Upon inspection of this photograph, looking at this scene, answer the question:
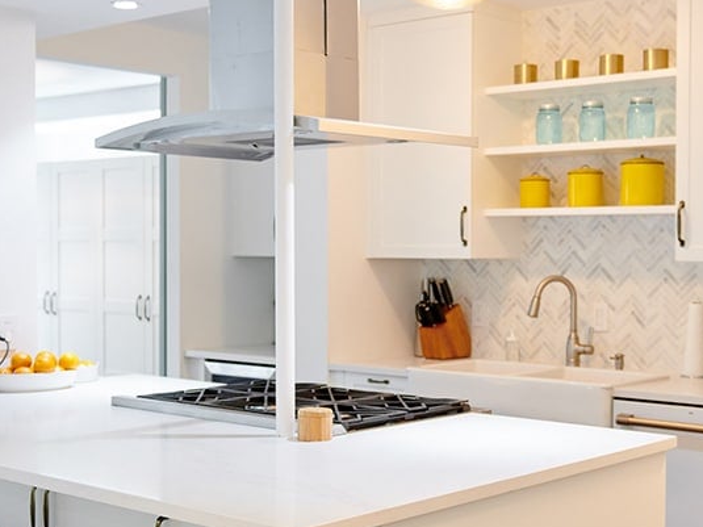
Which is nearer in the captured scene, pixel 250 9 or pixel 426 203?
pixel 250 9

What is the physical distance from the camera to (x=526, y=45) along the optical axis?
5046mm

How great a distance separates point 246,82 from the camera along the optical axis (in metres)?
3.15

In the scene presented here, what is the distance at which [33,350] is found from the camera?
404cm

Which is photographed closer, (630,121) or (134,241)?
(630,121)

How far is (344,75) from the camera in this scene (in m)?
3.16

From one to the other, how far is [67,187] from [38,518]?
556cm

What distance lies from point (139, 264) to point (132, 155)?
73 cm

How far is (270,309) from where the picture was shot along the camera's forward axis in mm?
6091

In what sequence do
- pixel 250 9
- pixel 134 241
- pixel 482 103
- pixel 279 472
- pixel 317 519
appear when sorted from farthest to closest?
pixel 134 241 → pixel 482 103 → pixel 250 9 → pixel 279 472 → pixel 317 519

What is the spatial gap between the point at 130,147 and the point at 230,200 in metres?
2.51

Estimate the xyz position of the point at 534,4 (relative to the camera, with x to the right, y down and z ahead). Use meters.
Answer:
(0.77, -1.09, 4.93)

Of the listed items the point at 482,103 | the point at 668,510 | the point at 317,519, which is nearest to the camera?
the point at 317,519

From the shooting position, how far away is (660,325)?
4679 millimetres

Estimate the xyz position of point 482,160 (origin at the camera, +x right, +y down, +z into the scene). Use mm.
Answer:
(547, -426, 4846)

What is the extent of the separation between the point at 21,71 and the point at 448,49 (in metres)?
1.75

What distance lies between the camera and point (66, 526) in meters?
2.69

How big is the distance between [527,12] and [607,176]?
83 centimetres

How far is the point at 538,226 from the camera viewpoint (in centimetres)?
505

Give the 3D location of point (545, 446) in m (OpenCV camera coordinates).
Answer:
(0.46, 0.43, 2.71)

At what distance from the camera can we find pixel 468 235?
15.8 ft

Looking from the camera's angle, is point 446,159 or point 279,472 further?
point 446,159

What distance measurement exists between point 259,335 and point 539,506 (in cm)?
369
